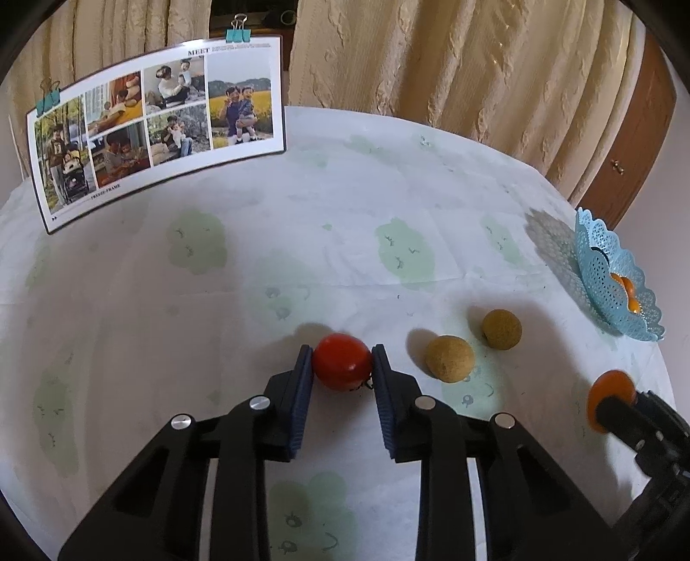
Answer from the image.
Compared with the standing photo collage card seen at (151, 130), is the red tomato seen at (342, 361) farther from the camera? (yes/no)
No
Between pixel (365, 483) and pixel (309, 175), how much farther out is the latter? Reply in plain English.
Depth-wise, pixel (309, 175) exceeds pixel (365, 483) by 14.8 centimetres.
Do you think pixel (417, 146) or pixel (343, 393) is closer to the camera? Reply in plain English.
Between pixel (417, 146) and pixel (343, 393), the one closer to the camera is pixel (343, 393).
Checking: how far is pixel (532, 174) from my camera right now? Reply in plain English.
The distance between the camera and pixel (532, 174) comes out to 44.5 centimetres.
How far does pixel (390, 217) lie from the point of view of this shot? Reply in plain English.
Pixel (390, 217) lies at roughly 22.1 centimetres from the camera.
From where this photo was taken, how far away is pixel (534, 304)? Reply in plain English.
Pixel (534, 304) appears at a camera distance of 18.8 centimetres.
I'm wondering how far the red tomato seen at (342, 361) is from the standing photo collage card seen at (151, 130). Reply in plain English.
The estimated distance from the red tomato seen at (342, 361) to the standing photo collage card seen at (151, 130) is 26.8 centimetres.
